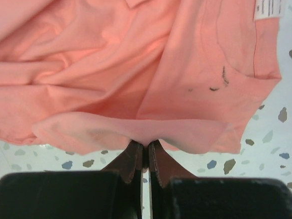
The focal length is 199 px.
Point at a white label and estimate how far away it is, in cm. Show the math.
Position in the image: (269, 6)
Opposite edges: (255, 6), (284, 6)
Size in the image = 284 - 255 = 29 px
Physical size ≈ 3.3 cm
Depth = focal length · physical size / size in the image = 199 · 3.3 / 29 = 22.6 cm
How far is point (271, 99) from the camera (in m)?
0.258
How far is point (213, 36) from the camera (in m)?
0.228
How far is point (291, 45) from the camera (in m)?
0.237
